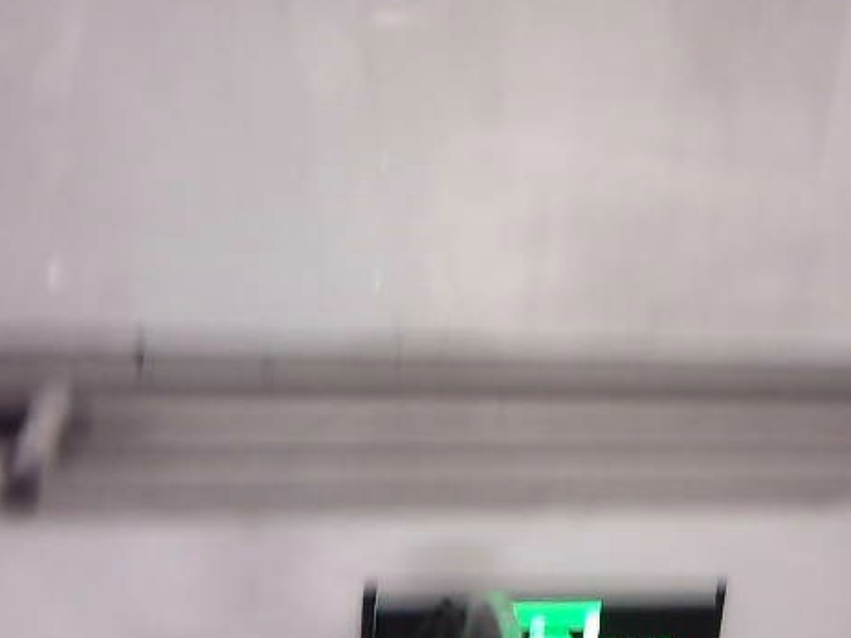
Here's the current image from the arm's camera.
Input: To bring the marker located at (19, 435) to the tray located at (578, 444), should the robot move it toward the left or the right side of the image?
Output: right
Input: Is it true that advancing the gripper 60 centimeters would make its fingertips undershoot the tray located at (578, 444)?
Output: No.
